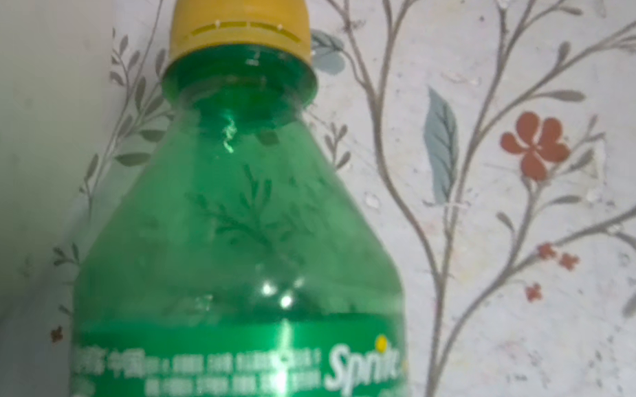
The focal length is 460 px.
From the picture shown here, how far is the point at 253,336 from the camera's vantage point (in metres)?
0.059

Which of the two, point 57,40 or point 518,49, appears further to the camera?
point 518,49

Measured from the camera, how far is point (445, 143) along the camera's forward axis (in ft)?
0.427

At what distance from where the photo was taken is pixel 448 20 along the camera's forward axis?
13.8cm

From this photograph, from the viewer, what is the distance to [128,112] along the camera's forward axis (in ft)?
0.437

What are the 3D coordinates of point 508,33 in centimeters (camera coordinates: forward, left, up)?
(13.7, -4.8, 4.0)

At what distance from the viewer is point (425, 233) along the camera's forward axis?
4.91 inches

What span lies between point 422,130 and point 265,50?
58 mm

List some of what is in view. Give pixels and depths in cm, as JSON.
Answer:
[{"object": "Sprite bottle", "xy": [237, 384], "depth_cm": 5.7}]

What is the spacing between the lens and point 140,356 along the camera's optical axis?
58 mm

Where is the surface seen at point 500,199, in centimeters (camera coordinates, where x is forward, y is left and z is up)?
(12.7, -4.4, -0.1)

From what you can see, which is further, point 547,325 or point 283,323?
point 547,325

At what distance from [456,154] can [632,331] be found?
5.4 centimetres

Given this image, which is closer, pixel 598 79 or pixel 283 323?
pixel 283 323

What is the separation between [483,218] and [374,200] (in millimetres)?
27

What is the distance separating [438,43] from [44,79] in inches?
4.02

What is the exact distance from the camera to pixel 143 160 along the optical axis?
12.9cm

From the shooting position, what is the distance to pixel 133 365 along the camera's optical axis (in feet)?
0.191
